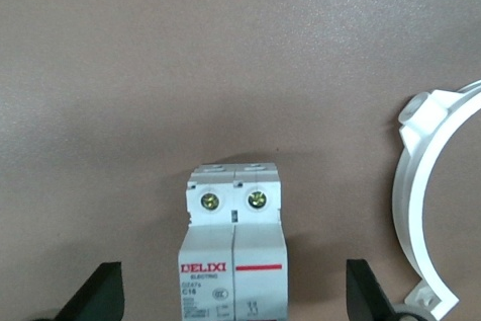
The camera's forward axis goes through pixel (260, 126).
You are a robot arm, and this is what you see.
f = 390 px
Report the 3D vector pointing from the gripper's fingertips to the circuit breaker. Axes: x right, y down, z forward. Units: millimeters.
(2, -10, -36)
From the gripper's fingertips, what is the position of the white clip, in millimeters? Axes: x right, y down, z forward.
(79, -20, 8)
